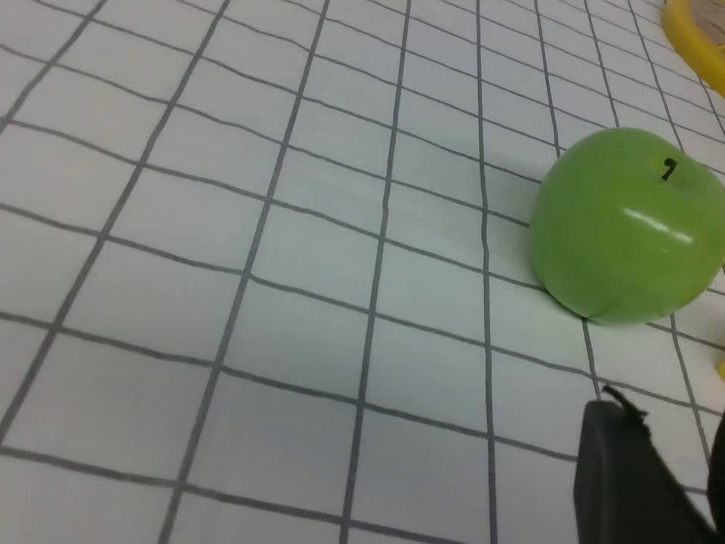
Which of the point at 399,178 and the point at 649,271 is the camera farther from?
The point at 399,178
Say which is nearer to the lens: the point at 186,374 or the point at 339,214.
The point at 186,374
How far do you reckon the point at 186,374 is from the point at 399,178?
About 13.9 cm
Less than 44 cm between the lens and the point at 295,368? Write 1 for yes and 0 for no.
1
Estimate the true distance between the point at 339,214 and the point at 140,497.
About 13.5 cm
Based on this photo, what's the distance between the point at 461,154 and the point at 649,271?
About 11.6 cm
Ranking the point at 140,497 and the point at 461,154 by distance from the camera, which comes out farther?
The point at 461,154
